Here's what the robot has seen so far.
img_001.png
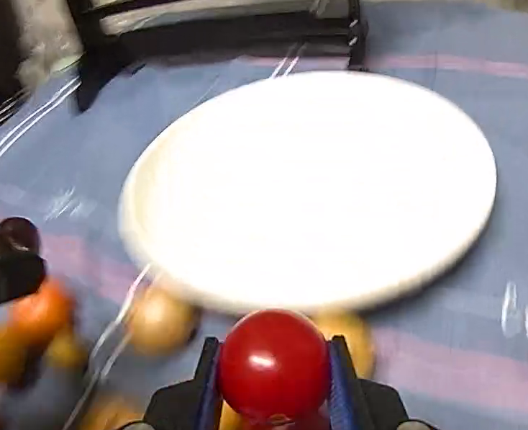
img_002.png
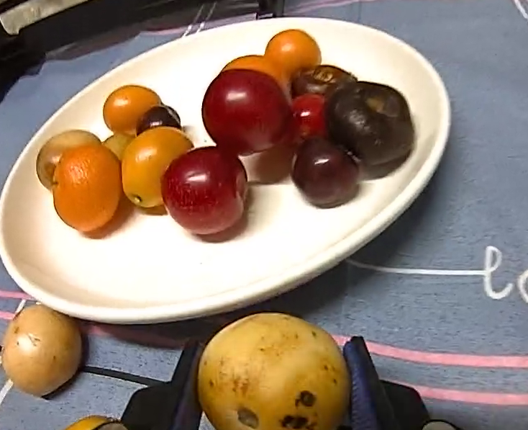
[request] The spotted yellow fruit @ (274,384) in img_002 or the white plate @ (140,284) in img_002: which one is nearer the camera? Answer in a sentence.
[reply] The spotted yellow fruit is closest.
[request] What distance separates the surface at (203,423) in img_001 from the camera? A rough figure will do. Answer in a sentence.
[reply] That's 8 cm.
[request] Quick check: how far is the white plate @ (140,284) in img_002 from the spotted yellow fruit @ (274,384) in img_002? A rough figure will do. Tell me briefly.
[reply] About 12 cm.
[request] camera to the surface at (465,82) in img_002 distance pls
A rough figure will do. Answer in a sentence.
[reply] The depth is 24 cm.
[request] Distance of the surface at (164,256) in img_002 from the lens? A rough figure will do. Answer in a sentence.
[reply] Its depth is about 21 cm.
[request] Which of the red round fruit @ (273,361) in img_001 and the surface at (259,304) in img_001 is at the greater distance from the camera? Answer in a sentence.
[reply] My answer is the surface at (259,304) in img_001.
